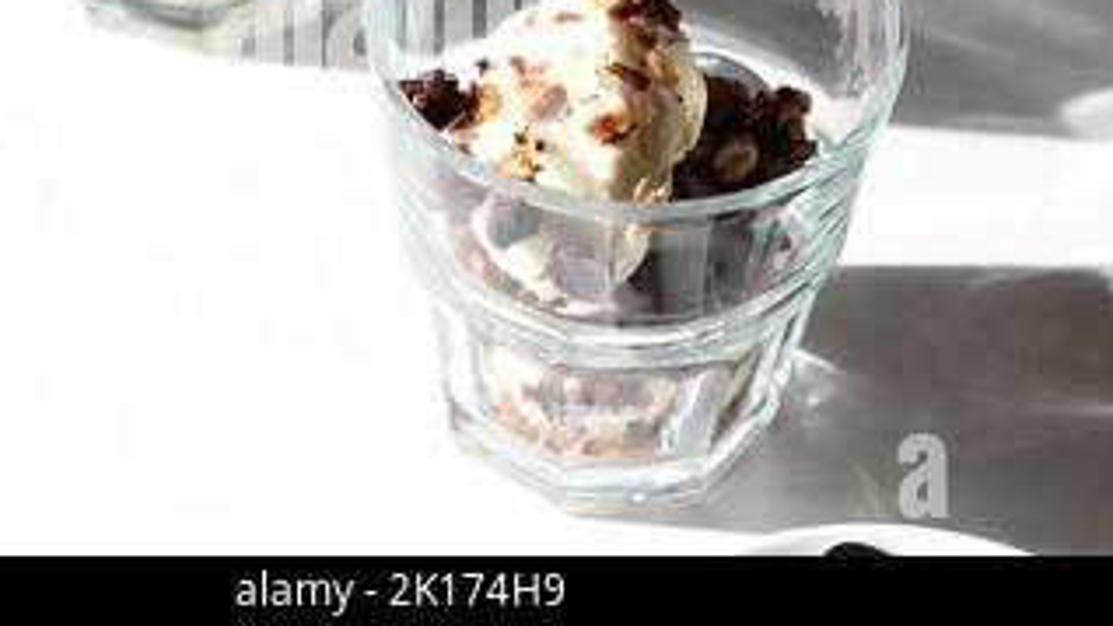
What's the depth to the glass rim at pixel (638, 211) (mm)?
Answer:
665
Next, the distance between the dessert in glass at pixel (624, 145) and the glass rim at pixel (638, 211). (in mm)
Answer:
29
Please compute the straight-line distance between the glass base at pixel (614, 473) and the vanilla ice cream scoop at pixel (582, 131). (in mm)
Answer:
65
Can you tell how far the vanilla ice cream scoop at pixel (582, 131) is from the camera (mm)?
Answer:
695
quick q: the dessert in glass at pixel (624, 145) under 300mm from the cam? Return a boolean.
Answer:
false
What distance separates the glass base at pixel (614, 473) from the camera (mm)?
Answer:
719
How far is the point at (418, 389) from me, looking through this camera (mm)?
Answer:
739
